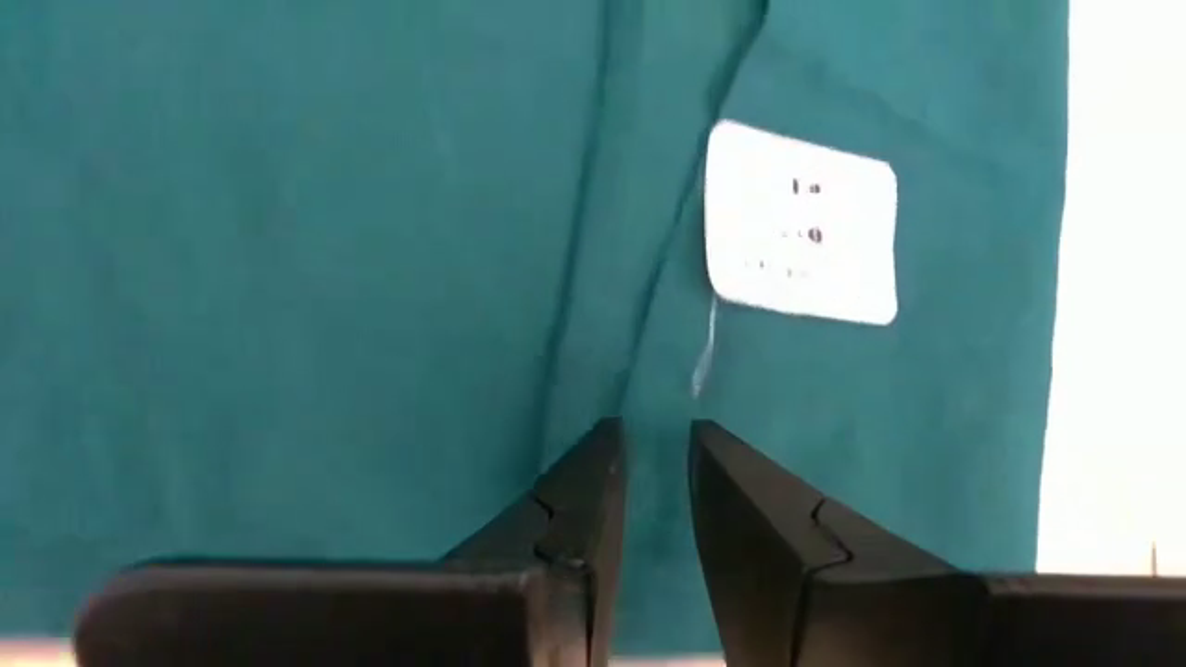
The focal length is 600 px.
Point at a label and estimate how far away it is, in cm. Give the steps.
Position in the image: (799, 221)
Edges: (790, 314), (812, 143)
Size in the image = √((812 − 790)² + (314 − 143)²) = 172 px
Physical size ≈ 4.1 cm
Depth = focal length × physical size ÷ size in the image = 600 × 4.1 ÷ 172 = 14.3 cm
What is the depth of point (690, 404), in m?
0.12
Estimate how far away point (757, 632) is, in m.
0.07
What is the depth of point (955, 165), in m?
0.15
